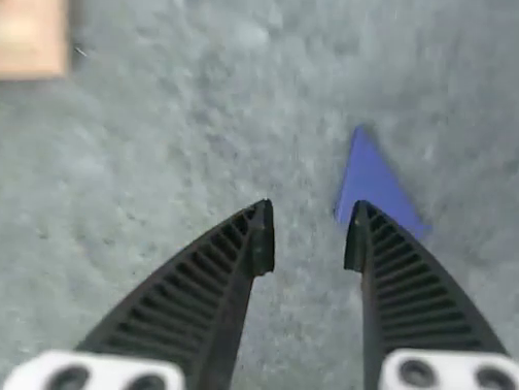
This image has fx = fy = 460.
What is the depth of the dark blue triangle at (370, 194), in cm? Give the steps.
Actual size ≈ 3.4 cm
Edges: (336, 217), (396, 178)
Size in the image = sqrt((396 - 336)^2 + (217 - 178)^2) = 72 px
Depth = focal length * actual size / size in the image = 460 * 3.4 / 72 = 21.7 cm
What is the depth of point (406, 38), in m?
0.225
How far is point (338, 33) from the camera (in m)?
0.222
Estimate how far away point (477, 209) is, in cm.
23.2
